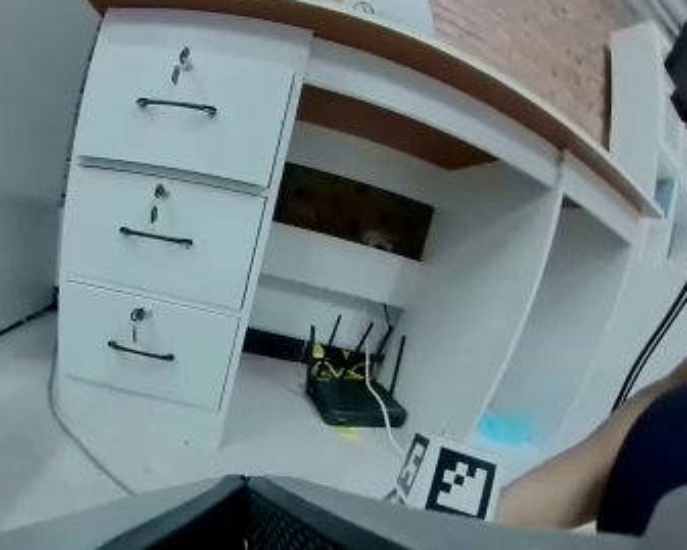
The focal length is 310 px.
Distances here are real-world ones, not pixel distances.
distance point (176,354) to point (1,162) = 24.2 inches
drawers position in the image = (170,230)
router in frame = 1
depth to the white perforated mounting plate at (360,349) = No white perforated mounting plate in this image
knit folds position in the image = No knit folds in view
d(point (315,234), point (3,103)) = 32.9 inches
